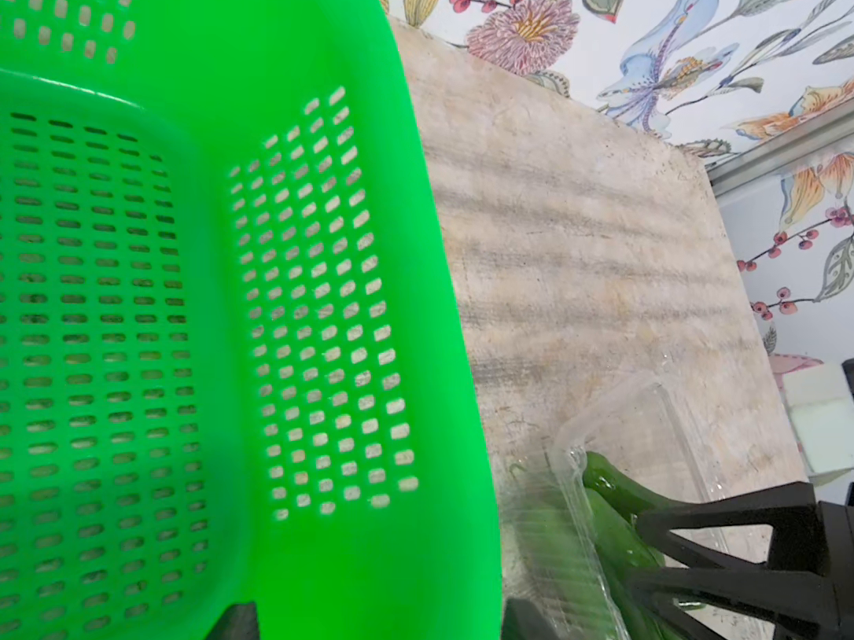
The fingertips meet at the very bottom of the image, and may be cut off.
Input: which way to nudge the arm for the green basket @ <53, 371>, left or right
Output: left
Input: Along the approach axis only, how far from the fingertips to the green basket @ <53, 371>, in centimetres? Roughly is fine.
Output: approximately 9 cm
